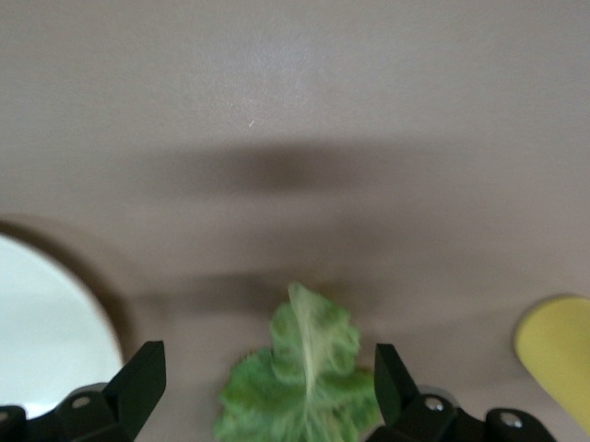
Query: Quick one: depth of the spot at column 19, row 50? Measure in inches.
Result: Approximately 7.9 inches
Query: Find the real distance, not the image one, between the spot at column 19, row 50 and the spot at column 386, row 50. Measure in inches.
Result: Approximately 8.2 inches
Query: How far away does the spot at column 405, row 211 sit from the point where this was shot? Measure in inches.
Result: Approximately 8.9 inches
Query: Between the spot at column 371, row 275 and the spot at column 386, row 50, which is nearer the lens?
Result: The spot at column 386, row 50
